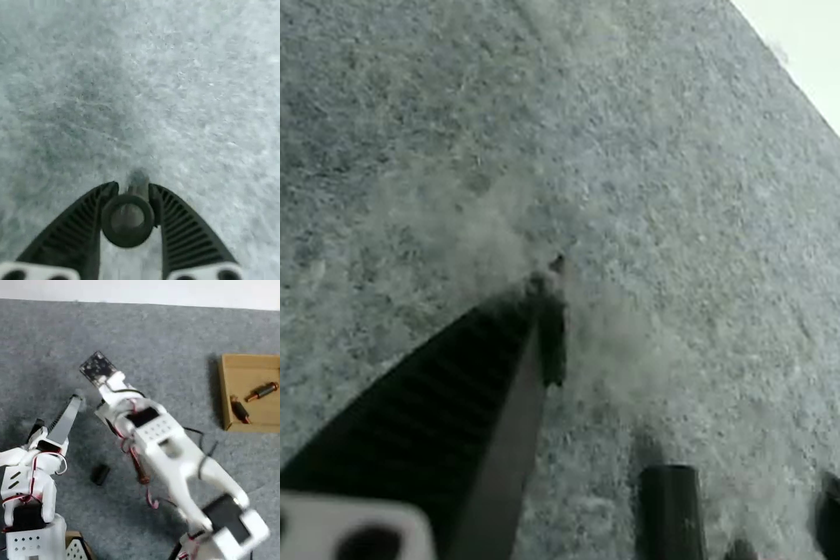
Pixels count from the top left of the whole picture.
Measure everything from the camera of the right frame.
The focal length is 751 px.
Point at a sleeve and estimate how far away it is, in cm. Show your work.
Pixel: (672, 524)
Edges: (640, 525), (701, 518)
Size in pixels = sqrt((701 - 640)^2 + (525 - 518)^2) = 61 px
Actual size: about 1.9 cm
Depth = focal length * actual size / size in pixels = 751 * 1.9 / 61 = 23.4 cm
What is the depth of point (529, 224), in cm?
24.9
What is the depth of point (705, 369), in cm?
28.0
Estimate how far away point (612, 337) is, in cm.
25.3
